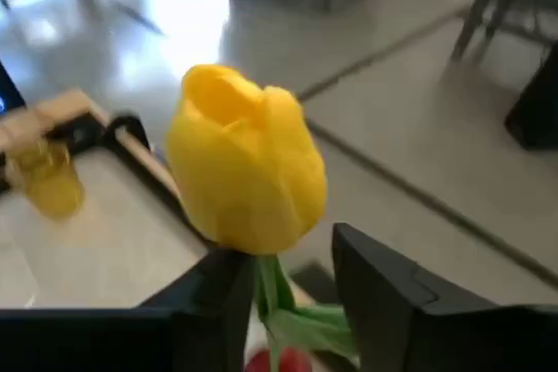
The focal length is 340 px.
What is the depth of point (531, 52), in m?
2.55
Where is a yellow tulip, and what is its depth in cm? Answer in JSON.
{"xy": [245, 160], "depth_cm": 7.5}
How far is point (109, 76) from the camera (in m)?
2.23
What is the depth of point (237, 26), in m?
2.80
